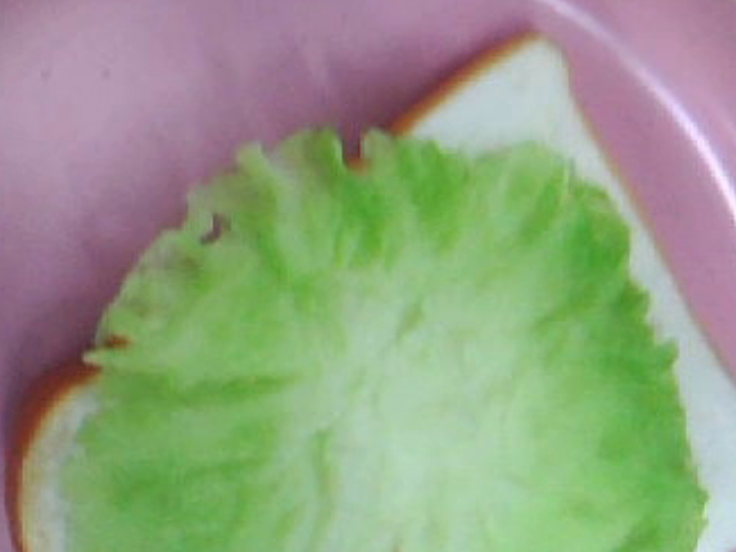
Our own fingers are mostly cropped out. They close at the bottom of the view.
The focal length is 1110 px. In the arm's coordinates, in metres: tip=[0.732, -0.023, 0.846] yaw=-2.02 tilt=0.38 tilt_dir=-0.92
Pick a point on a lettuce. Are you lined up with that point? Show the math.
Lettuce: pixel (383, 498)
Going straight down, the gripper lands at: (273, 405)
Offset right in the picture ≈ 0.021 m
Offset up in the picture ≈ -0.018 m
Picture right, in the arm's axes = (cos(yaw), sin(yaw)) = (cos(-2.02), sin(-2.02)) = (-0.434, -0.901)
Picture up, in the arm's axes = (-sin(yaw), cos(yaw)) = (0.901, -0.434)
Move = offset right * picture right + offset up * picture up = 0.021 * (-0.434, -0.901) + (-0.018) * (0.901, -0.434) = (-0.025, -0.011) m
Target = tip + move = (0.732, -0.023) + (-0.025, -0.011) = (0.707, -0.034) m
Length of the move = sqrt((-0.025)^2 + (-0.011)^2) = 0.027 m
Lined up (within 0.02 m)? 0.027 >= 0.02, so no
